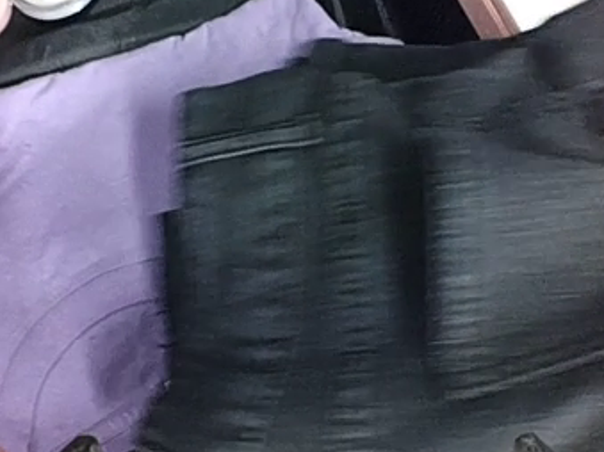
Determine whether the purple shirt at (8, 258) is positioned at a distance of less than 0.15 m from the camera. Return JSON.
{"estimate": false}
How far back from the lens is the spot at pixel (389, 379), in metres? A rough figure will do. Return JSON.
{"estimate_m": 0.20}
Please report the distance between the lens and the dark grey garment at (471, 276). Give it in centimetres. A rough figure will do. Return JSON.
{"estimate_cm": 19}
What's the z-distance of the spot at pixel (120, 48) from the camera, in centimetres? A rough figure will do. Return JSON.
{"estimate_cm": 34}
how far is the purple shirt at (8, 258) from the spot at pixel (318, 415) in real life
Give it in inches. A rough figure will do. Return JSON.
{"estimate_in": 8}
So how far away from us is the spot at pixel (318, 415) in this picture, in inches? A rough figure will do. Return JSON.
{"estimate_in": 8}
